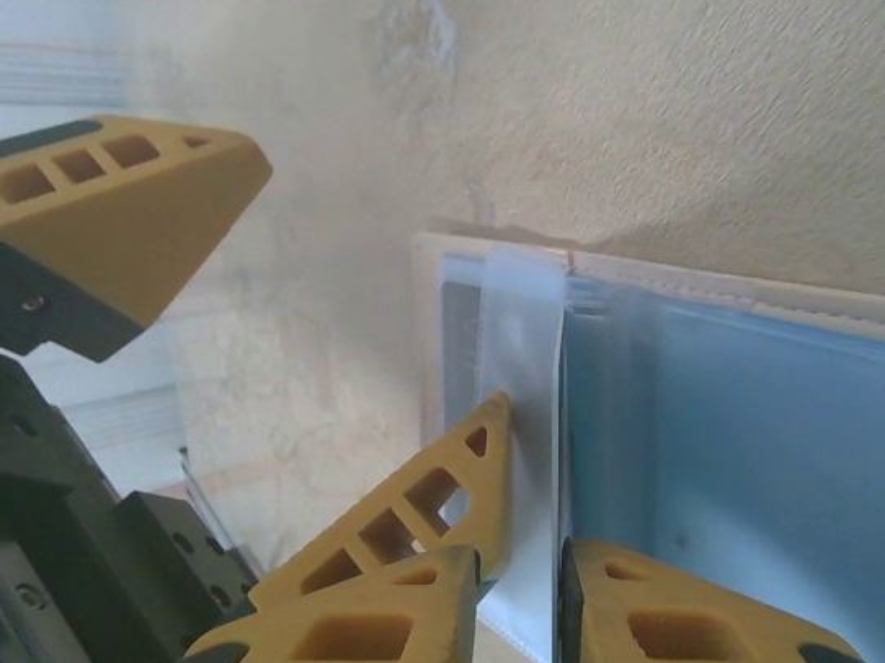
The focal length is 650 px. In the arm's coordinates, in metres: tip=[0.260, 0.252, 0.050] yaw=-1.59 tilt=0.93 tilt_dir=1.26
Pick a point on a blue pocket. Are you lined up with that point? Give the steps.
Blue pocket: pixel (817, 441)
Spot straight below the gripper: (685, 498)
Offset right in the picture ~ 0.023 m
Offset up in the picture ~ 0.018 m
Picture right, in the arm's axes = (cos(yaw), sin(yaw)) = (cos(-1.59), sin(-1.59)) = (-0.019, -1.000)
Picture up, in the arm's axes = (-sin(yaw), cos(yaw)) = (1.000, -0.019)
Move = offset right * picture right + offset up * picture up = 0.023 * (-0.019, -1.000) + 0.018 * (1.000, -0.019) = (0.018, -0.023) m
Goal = tip + move = (0.260, 0.252) + (0.018, -0.023) = (0.278, 0.229) m
Distance to move = sqrt(0.018**2 + (-0.023)**2) = 0.029 m
Lined up (within 0.02 m)? 0.029 >= 0.02, so no
